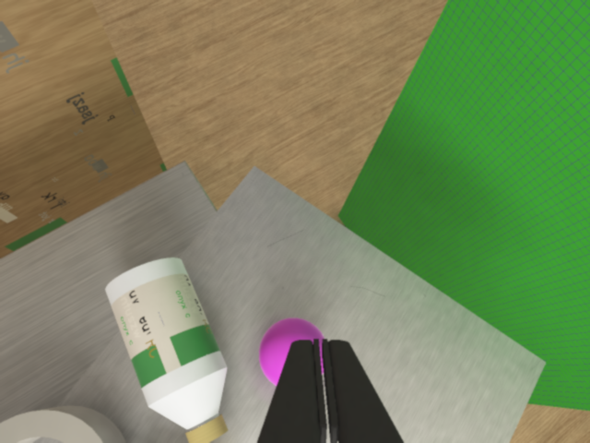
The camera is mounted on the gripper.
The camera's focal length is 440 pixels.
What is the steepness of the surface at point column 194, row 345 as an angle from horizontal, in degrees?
34 deg
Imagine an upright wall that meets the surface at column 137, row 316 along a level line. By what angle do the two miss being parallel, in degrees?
69 deg
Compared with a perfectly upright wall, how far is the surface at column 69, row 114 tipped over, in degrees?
0 deg
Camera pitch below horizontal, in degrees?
71 deg
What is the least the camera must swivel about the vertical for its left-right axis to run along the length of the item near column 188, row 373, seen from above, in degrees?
64 deg
